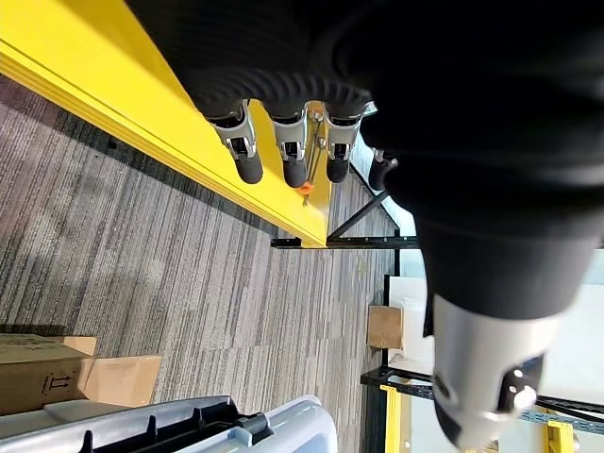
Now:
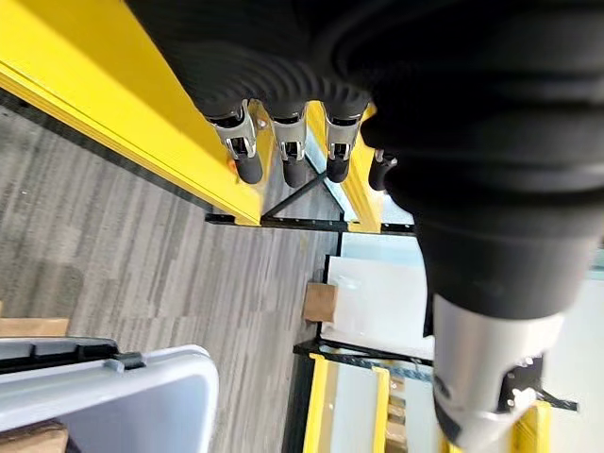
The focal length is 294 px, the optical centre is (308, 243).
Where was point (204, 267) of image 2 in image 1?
[272, 294]
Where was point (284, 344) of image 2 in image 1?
[351, 374]
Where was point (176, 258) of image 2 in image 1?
[248, 285]
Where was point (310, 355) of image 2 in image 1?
[381, 386]
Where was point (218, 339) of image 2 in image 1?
[289, 369]
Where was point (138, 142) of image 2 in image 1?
[217, 169]
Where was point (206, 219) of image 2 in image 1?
[272, 244]
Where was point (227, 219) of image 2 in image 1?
[293, 243]
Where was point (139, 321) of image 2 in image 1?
[217, 352]
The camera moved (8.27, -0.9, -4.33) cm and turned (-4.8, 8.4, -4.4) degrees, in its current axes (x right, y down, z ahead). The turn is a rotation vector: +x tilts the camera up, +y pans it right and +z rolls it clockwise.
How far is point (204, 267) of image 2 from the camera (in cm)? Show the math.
Same point in image 1: (272, 294)
Lens distortion: small
With the camera's turn undone = (272, 294) rotated by (4.8, -8.4, 4.4) degrees = (225, 265)
Parallax in x = 225 - 204 = 21 px
Pixels from centre = 225 - 308 = -83 px
Depth = (focal length · move right - pixels from centre · move ahead) / parallax = (294 · 8.27 - (-83) · (-4.33)) / 21 = (2431.38 - 359.39) / 21 = 2071.99 / 21 = 98.7 cm
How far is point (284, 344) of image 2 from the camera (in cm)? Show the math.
Same point in image 1: (351, 374)
Lens distortion: small
With the camera's turn undone = (351, 374) rotated by (4.8, -8.4, 4.4) degrees = (298, 346)
Parallax in x = 298 - 284 = 14 px
Pixels from centre = 298 - 308 = -10 px
Depth = (focal length · move right - pixels from centre · move ahead) / parallax = (294 · 8.27 - (-10) · (-4.33)) / 14 = (2431.38 - 43.3) / 14 = 2388.08 / 14 = 170.6 cm
